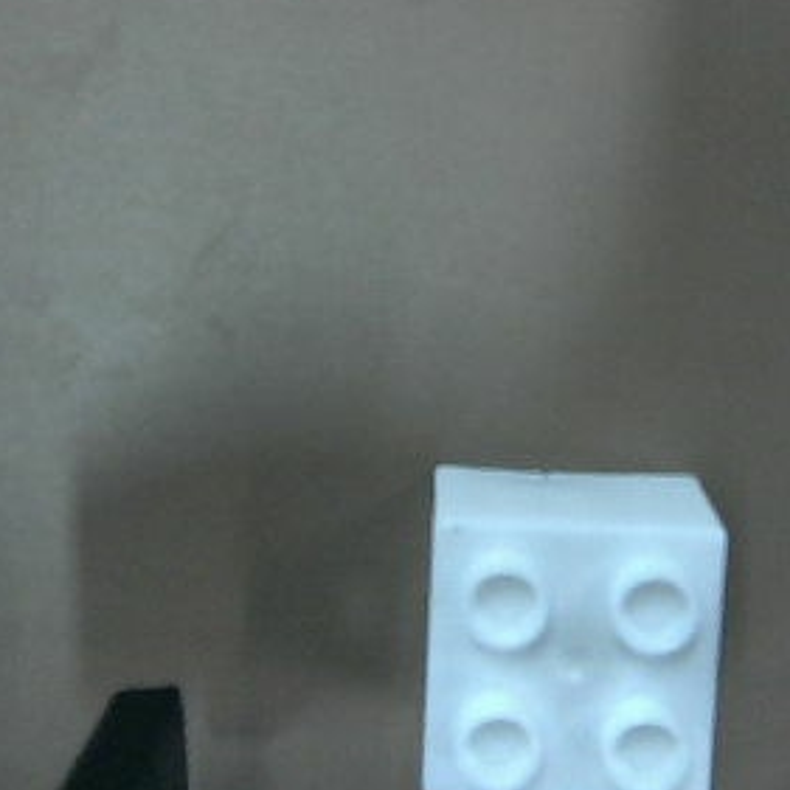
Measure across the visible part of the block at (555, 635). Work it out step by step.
Actual size: about 3.2 cm
Opposite edges: (430, 631), (719, 642)
Apparent size = sqrt((719 - 430)^2 + (642 - 631)^2) = 289 px
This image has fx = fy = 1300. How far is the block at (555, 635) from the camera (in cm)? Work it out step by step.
Distance from the camera = focal length * actual size / apparent size = 1300 * 3.2 / 289 = 14.4 cm
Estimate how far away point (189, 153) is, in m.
0.157
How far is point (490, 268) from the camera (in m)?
0.160
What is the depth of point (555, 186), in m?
0.159
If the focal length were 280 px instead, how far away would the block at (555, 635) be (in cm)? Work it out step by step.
Distance from the camera = focal length * actual size / apparent size = 280 * 3.2 / 289 = 3.1 cm
